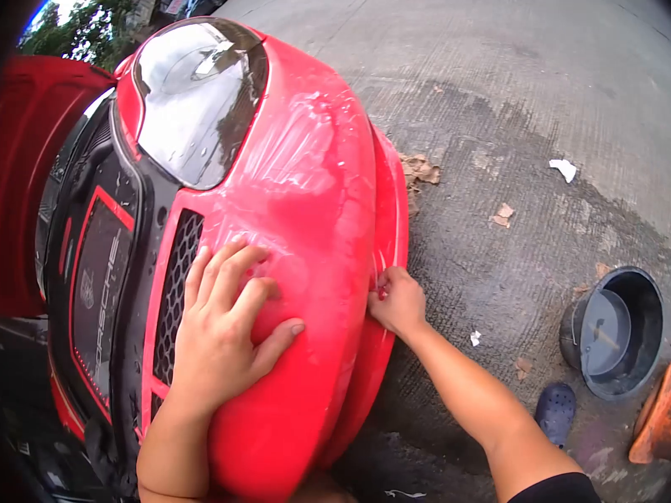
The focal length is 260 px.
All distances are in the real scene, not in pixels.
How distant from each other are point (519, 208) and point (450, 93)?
0.510 metres

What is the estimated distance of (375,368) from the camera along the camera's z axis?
1.571ft

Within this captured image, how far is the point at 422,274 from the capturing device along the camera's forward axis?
701mm

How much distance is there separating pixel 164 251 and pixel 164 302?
58 mm

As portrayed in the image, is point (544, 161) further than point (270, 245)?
Yes

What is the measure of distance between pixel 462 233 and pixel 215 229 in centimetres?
63.8

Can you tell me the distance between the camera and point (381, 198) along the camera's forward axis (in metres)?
0.532

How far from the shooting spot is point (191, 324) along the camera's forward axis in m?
0.208

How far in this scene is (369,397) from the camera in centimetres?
47.3

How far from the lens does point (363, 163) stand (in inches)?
13.16

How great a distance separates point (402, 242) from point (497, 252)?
316 millimetres

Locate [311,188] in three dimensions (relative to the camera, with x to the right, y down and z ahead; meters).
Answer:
(-0.029, -0.073, 0.293)

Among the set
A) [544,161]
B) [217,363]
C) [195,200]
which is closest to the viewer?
[217,363]

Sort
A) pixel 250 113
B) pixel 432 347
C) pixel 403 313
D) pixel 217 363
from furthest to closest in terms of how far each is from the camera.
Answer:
pixel 403 313
pixel 432 347
pixel 250 113
pixel 217 363

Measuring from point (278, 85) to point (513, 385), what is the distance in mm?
829

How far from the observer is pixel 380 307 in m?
0.436

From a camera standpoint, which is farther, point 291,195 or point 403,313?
point 403,313

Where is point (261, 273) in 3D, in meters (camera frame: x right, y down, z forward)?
(-0.079, 0.023, 0.267)

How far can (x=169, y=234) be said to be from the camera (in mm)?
253

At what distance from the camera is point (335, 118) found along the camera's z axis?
0.324m

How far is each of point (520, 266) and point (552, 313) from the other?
0.163 metres

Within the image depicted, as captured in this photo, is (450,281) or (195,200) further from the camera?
(450,281)

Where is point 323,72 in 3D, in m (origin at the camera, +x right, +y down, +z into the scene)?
(-0.026, -0.300, 0.358)
